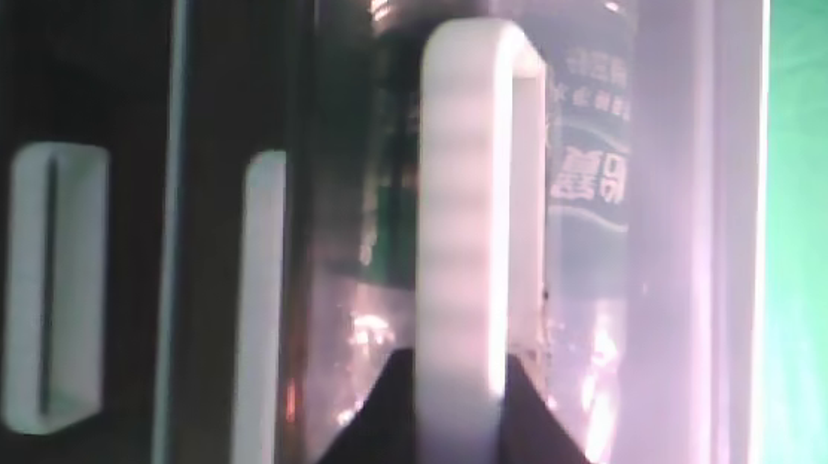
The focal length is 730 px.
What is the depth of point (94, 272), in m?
0.26
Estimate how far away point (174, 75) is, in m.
0.26
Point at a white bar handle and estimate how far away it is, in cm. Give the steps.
Pixel: (57, 225)
Edge pixels: (51, 432), (59, 142)
Size in pixels = sqrt((59 - 51)^2 + (432 - 142)^2) = 290 px
Real size: about 9.5 cm
Distance from the camera = focal length * real size / size in pixels = 730 * 9.5 / 290 = 23.9 cm
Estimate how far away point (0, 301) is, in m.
0.27
